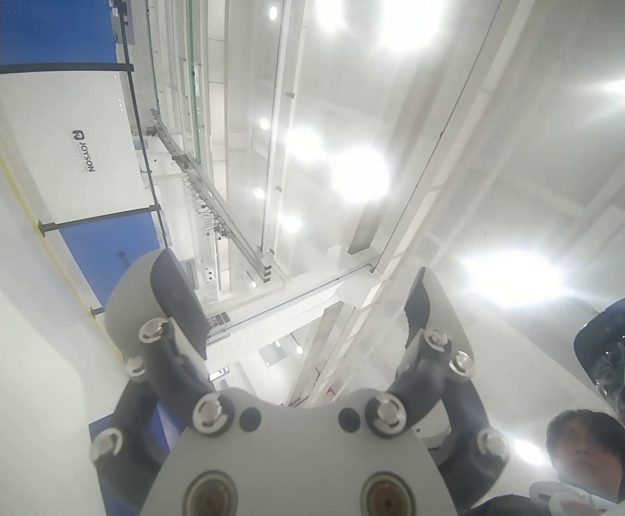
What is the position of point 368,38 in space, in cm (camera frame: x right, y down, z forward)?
(135.5, -460.7, 464.8)

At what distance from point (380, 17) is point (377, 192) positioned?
364.7 centimetres

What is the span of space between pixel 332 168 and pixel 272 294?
3638 mm

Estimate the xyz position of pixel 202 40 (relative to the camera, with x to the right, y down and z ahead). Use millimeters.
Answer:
(-3024, -6462, 6505)

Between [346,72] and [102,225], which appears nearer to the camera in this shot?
[102,225]

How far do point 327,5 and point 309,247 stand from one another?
5.752 metres

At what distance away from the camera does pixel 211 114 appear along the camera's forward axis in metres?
7.825

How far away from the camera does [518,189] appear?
512.4 centimetres

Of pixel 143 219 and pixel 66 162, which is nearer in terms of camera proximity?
pixel 66 162

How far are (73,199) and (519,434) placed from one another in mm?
10407

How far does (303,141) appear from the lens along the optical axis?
593.1 cm

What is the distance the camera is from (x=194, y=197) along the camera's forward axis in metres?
8.296

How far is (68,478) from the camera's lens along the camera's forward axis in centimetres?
35.0

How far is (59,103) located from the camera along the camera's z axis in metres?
1.836

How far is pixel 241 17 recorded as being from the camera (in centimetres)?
602.3

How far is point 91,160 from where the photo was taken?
2241 mm

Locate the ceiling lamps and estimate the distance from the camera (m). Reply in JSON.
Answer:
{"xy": [358, 173], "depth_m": 6.103}

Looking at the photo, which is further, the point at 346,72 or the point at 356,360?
the point at 356,360
